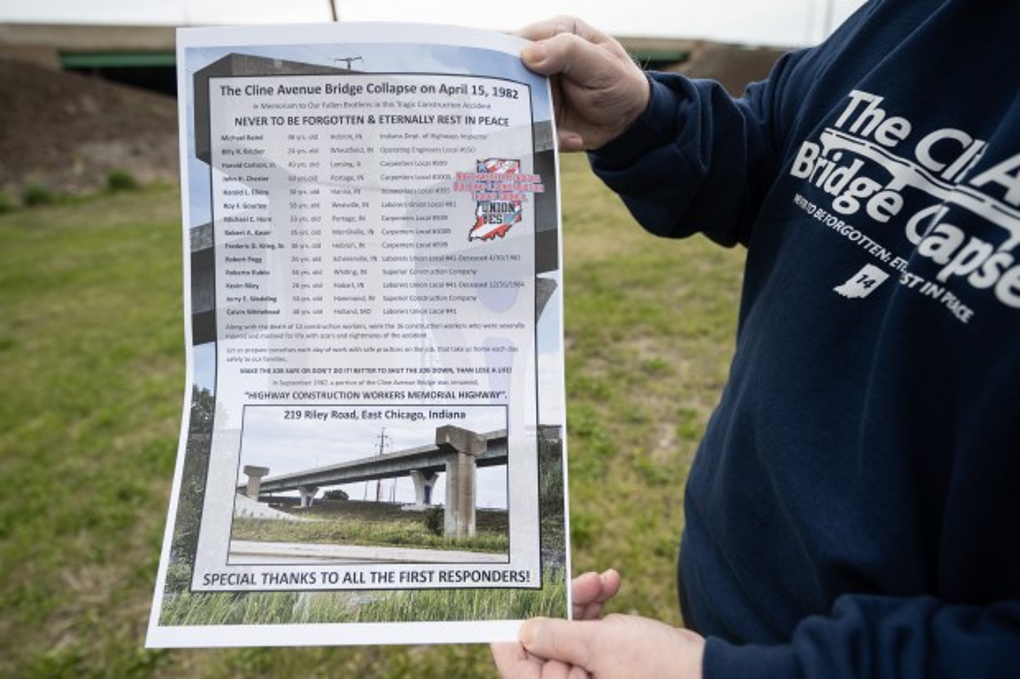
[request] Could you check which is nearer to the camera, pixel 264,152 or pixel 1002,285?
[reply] pixel 1002,285
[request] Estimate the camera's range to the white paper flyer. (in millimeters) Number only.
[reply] 499
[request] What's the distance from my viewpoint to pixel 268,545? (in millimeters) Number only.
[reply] 483
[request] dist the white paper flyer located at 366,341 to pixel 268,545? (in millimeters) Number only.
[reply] 151
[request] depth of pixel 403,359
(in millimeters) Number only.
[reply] 500
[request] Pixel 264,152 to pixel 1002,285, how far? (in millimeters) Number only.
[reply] 447
